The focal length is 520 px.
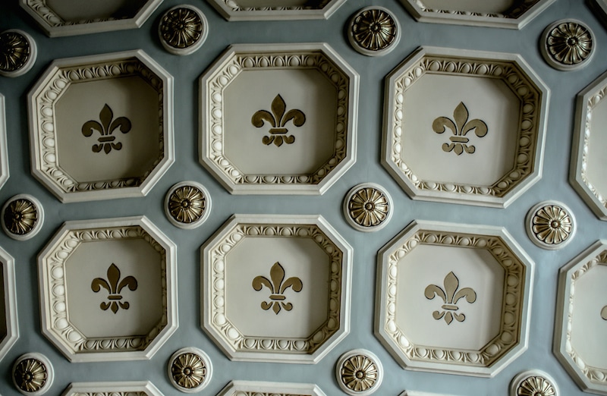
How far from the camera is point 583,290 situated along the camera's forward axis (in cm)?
462

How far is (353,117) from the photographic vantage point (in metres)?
4.37

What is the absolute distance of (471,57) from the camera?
423 centimetres

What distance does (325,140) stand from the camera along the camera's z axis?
4574 mm

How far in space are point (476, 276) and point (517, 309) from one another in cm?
45

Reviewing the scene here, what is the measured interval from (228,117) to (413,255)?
6.75 feet

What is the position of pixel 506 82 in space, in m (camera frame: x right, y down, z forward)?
(1.72, -0.98, 4.39)

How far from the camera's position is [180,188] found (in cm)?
459

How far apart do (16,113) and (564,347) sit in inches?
208

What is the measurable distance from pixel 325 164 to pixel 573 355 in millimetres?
2776

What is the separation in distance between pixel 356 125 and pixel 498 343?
2.35 m

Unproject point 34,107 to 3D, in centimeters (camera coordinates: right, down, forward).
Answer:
(-237, -80, 457)

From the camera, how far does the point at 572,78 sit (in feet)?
14.0

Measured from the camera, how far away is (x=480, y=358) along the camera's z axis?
4.68 m

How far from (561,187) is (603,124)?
0.63m

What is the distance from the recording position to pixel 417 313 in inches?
187

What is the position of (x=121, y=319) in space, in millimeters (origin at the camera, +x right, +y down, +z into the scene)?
(-1734, 1150, 4922)

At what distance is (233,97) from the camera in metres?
4.55
